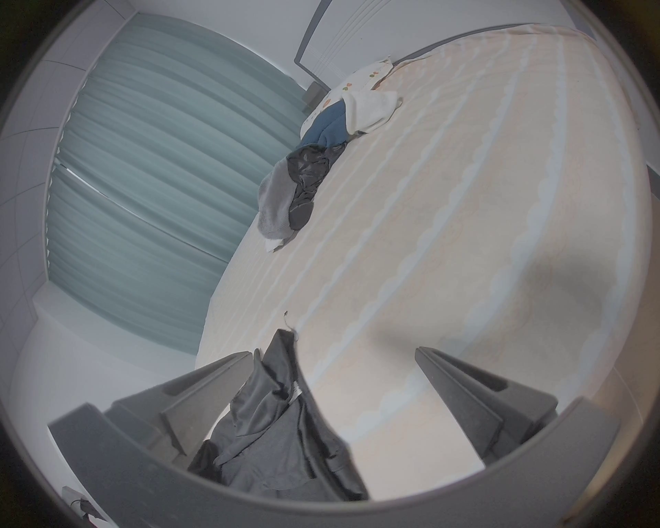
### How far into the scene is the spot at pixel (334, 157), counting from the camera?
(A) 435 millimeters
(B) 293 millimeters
(A)

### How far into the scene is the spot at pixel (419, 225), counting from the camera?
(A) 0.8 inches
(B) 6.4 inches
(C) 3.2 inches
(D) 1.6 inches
(B)

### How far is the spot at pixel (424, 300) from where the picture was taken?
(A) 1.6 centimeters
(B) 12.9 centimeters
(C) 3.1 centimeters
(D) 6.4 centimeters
(B)

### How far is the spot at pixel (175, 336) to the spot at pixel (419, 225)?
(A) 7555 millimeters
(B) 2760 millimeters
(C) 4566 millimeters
(B)

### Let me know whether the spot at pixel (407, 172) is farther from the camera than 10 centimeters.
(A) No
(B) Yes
(B)

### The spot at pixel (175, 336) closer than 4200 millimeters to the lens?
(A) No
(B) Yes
(B)

